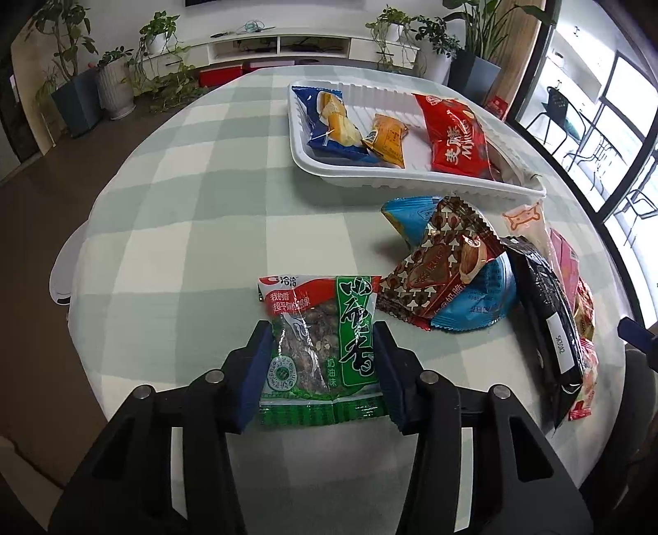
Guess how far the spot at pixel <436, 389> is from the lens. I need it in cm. 6.8 cm.
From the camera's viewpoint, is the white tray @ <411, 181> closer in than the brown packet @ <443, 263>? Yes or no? no
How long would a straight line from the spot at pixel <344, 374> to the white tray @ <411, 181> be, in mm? It comes to 138 mm.
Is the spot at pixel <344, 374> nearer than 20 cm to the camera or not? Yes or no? yes
